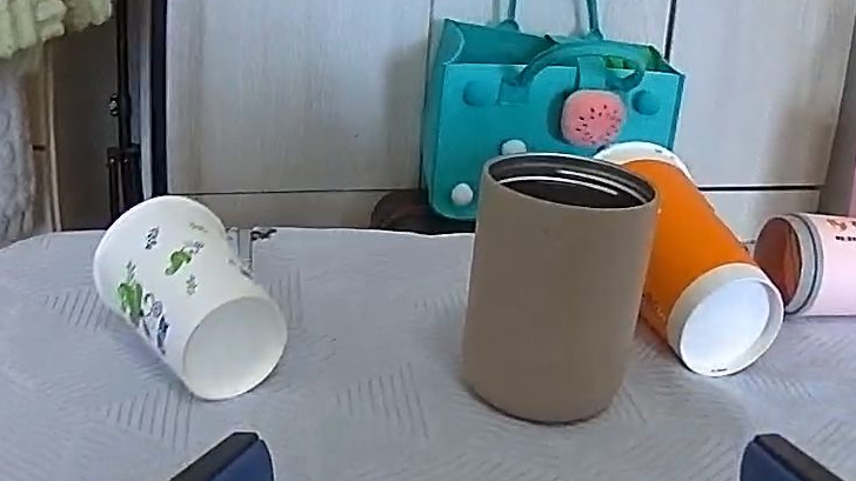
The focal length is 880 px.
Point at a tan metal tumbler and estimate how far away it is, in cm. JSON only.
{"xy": [561, 240], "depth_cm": 34.0}
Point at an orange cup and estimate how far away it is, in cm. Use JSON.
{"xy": [711, 304], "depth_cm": 41.0}
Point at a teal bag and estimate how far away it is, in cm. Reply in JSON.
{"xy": [502, 91], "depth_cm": 95.5}
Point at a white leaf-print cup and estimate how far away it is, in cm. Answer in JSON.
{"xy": [169, 276], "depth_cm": 35.0}
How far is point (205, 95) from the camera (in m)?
1.042
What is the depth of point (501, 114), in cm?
97.0
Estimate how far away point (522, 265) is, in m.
0.349
